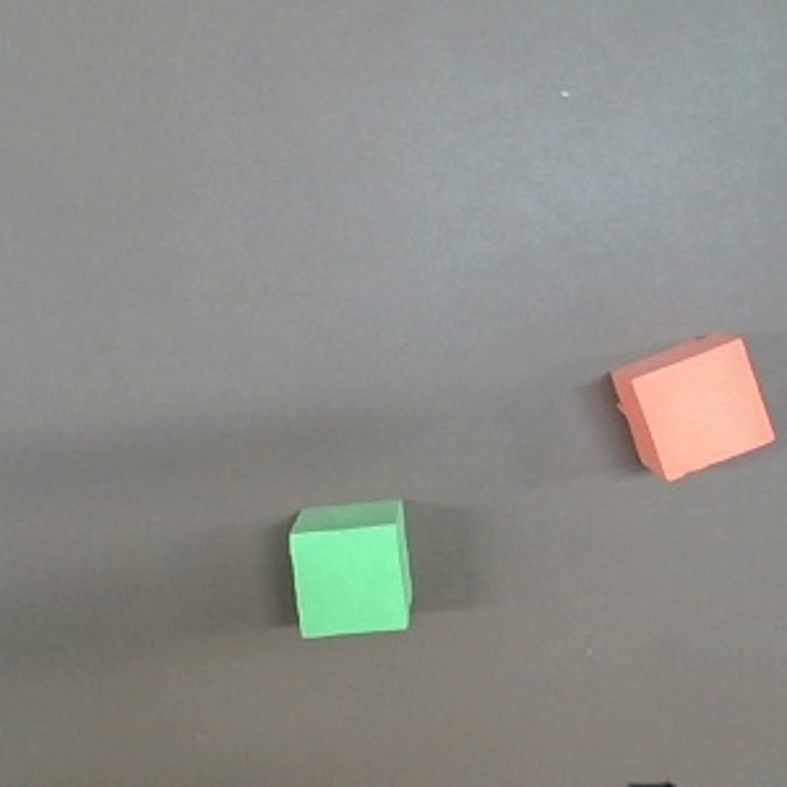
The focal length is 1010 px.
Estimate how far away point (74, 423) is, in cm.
59.9
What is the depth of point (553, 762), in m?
0.62
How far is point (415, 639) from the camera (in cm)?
61.5
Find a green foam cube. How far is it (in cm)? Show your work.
Pixel: (347, 566)
Endpoints: (344, 506), (355, 634)
Size in pixels = sqrt((355 - 344)^2 + (634 - 506)^2) = 128 px
Actual size: about 7.2 cm
Depth = focal length * actual size / size in pixels = 1010 * 7.2 / 128 = 56.8 cm
